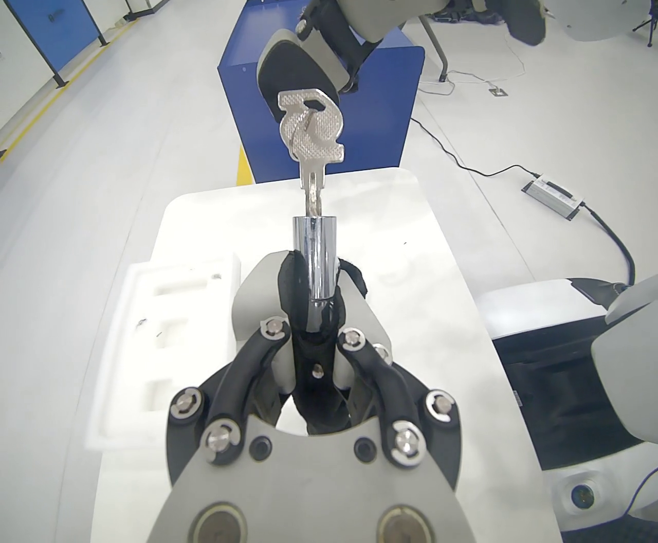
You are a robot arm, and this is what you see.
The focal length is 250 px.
Weighing the silver key at (312, 139) against the blue cabinet at (377, 116) for camera distance, the nearer is the silver key.
In this image, the depth of the spot at pixel (579, 381) is roughly 554 mm.
The range from the camera to the spot at pixel (480, 336) is 376 mm.
